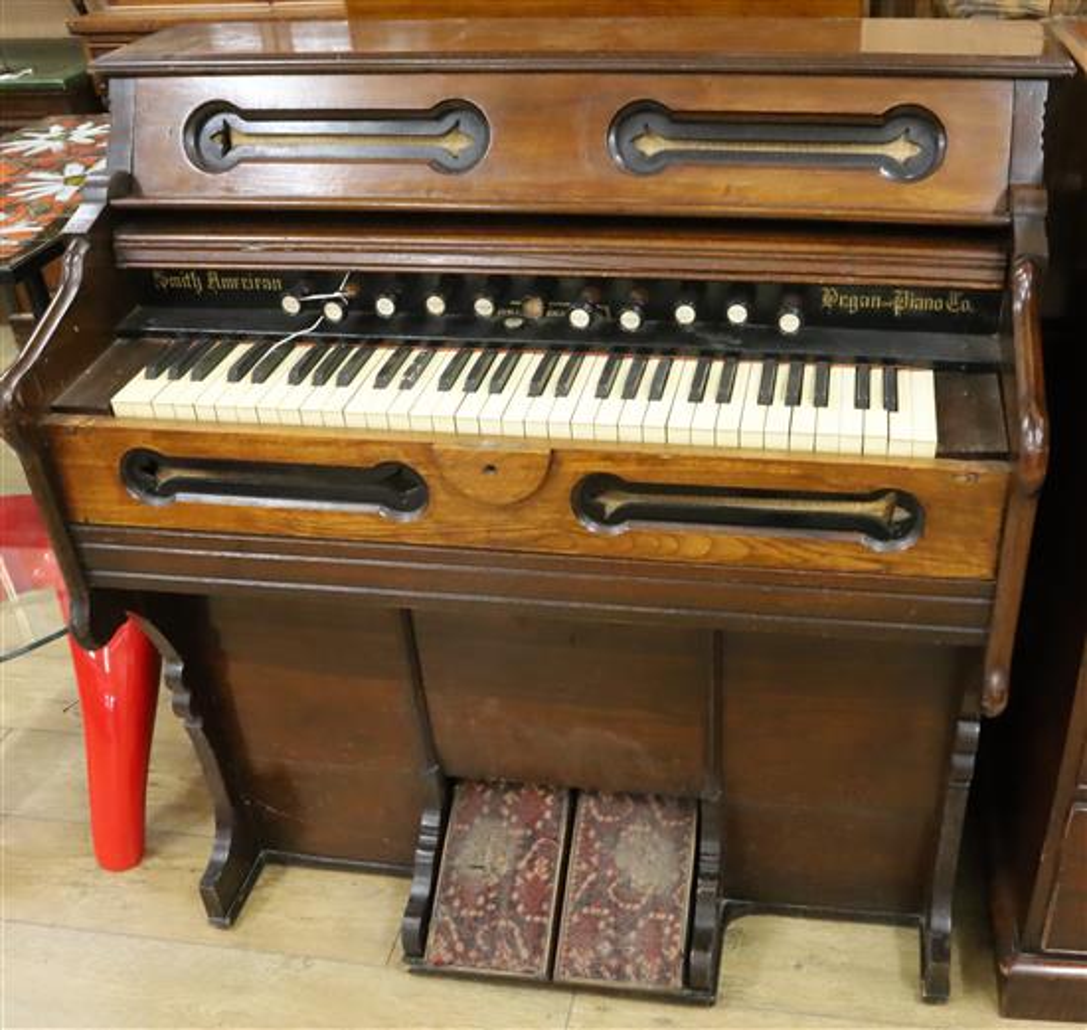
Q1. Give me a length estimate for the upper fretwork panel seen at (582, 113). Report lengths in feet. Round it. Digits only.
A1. 3

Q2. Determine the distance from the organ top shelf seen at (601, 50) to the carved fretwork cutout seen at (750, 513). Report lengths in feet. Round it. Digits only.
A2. 2

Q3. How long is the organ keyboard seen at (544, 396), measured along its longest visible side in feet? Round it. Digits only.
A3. 3

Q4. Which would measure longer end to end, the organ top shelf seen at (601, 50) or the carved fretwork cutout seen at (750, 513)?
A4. organ top shelf

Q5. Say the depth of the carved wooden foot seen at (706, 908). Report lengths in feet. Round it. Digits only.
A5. 8

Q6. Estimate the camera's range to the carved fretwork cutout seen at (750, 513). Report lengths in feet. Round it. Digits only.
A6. 6

